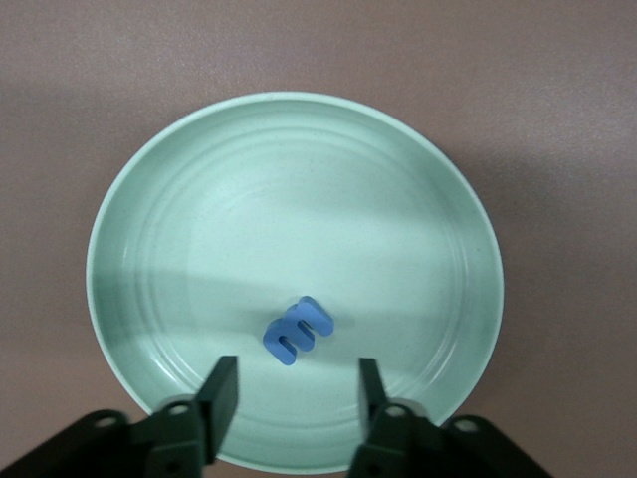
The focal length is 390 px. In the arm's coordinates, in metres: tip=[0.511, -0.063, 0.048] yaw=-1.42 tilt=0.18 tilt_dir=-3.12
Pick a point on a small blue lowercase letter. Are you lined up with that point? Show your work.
Small blue lowercase letter: at (298, 331)
Where the gripper would land: (304, 337)
Error right in the picture ≈ -0.003 m
Error up in the picture ≈ 0.005 m
Picture right, in the arm's axes = (cos(yaw), sin(yaw)) = (cos(-1.42), sin(-1.42)) = (0.150, -0.989)
Picture up, in the arm's axes = (-sin(yaw), cos(yaw)) = (0.989, 0.150)
Move = error right × picture right + error up × picture up = -0.003 × (0.150, -0.989) + 0.005 × (0.989, 0.150) = (0.004, 0.004) m
Target = tip + move = (0.511, -0.063) + (0.004, 0.004) = (0.515, -0.059) m
Distance to move = √(0.004² + 0.004²) = 0.006 m
Lined up (within 0.02 m)? 0.006 < 0.02, so yes
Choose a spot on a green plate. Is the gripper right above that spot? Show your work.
Green plate: at (199, 199)
Where the gripper would land: (304, 337)
Error right in the picture ≈ -0.050 m
Error up in the picture ≈ 0.074 m
Picture right, in the arm's axes = (cos(yaw), sin(yaw)) = (cos(-1.42), sin(-1.42)) = (0.150, -0.989)
Picture up, in the arm's axes = (-sin(yaw), cos(yaw)) = (0.989, 0.150)
Move = error right × picture right + error up × picture up = -0.050 × (0.150, -0.989) + 0.074 × (0.989, 0.150) = (0.066, 0.061) m
Target = tip + move = (0.511, -0.063) + (0.066, 0.061) = (0.577, -0.002) m
Distance to move = √(0.066² + 0.061²) = 0.090 m
Lined up (within 0.02 m)? 0.090 ≥ 0.02, so no
